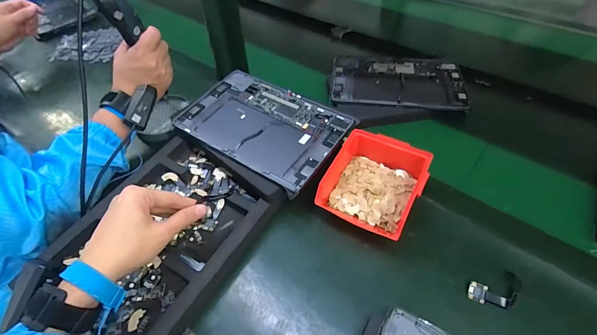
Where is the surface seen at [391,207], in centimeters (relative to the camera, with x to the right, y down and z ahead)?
(13.0, 5.6, 44.9)

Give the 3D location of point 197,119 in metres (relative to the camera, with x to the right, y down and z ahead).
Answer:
(-0.168, -0.079, 0.532)

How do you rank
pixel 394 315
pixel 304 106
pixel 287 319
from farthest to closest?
pixel 304 106
pixel 287 319
pixel 394 315

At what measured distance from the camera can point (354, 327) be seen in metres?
0.375

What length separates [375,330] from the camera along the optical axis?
349 millimetres

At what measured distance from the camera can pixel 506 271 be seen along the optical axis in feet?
1.294

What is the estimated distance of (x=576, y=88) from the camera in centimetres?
132.3

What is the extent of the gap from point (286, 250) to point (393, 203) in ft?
0.539

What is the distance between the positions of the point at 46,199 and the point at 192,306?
251 mm

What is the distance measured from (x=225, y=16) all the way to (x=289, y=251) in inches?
15.99

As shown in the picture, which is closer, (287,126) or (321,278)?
(321,278)

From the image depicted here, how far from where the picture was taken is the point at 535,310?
376mm

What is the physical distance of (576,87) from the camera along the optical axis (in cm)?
132.1

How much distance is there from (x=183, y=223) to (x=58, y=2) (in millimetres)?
1043

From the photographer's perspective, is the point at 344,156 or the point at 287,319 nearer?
the point at 287,319

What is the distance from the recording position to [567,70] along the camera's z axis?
4.027 feet

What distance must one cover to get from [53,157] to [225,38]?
32.8 centimetres

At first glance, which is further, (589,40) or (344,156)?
(589,40)

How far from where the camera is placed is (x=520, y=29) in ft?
3.608

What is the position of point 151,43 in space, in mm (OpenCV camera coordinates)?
(-234, -197, 510)

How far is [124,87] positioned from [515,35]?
1.242 meters

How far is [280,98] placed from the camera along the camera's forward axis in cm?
55.1

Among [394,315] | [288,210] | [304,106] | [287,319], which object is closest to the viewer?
[394,315]
